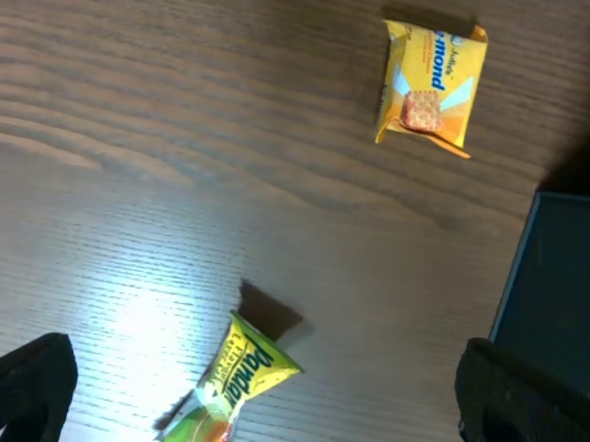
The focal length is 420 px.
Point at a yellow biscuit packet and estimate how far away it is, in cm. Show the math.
Location: (436, 59)
Edge pixels: (428, 138), (436, 31)
Size in the image = √((436 − 428)² + (138 − 31)²) = 107 px
Real size ≈ 5.9 cm
Depth = focal length × real size ÷ size in the image = 420 × 5.9 ÷ 107 = 23.2 cm
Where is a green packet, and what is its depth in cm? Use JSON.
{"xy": [253, 365], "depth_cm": 24.7}
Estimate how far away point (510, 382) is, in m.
0.07
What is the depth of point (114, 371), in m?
0.28
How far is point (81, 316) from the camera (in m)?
0.27
